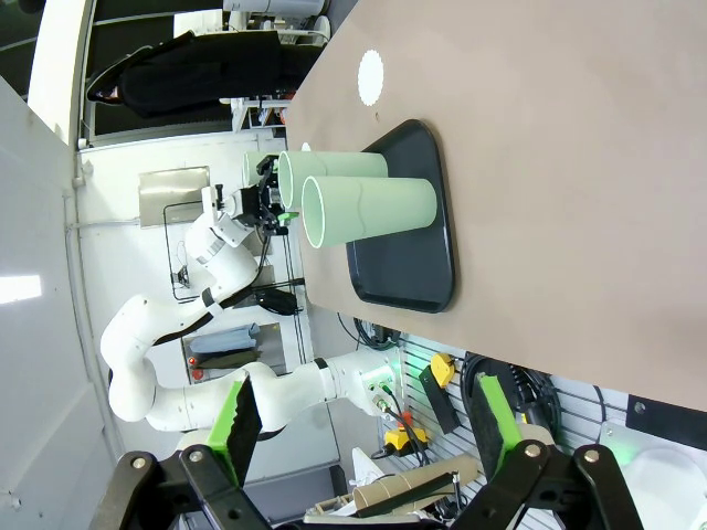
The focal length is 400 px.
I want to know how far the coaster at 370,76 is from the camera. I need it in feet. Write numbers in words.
two feet
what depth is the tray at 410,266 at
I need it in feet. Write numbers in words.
two feet
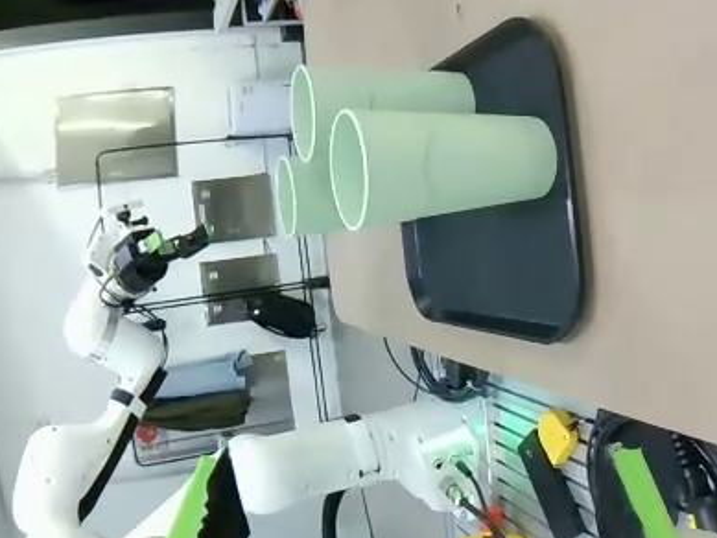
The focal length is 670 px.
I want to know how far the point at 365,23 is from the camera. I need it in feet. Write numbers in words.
three feet
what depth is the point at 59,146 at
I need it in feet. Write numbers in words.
thirteen feet
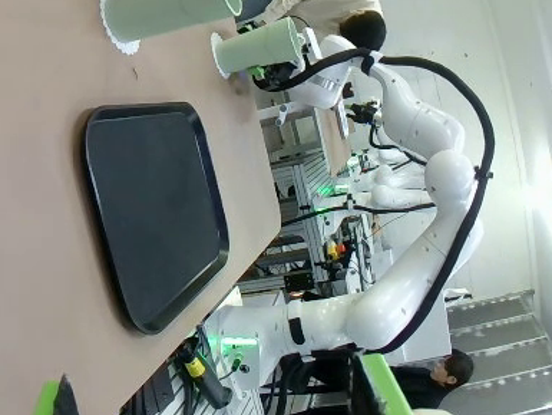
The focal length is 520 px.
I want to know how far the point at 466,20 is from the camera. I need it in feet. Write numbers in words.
fourteen feet
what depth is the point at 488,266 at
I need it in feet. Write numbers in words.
fifteen feet
